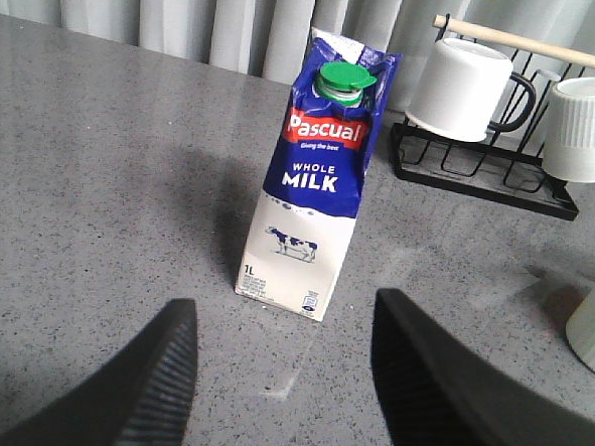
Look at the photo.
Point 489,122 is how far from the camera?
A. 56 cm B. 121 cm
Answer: A
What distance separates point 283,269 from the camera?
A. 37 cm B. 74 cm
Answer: A
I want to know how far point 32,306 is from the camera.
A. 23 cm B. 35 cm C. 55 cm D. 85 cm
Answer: B
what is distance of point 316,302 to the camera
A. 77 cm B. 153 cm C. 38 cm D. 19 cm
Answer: C
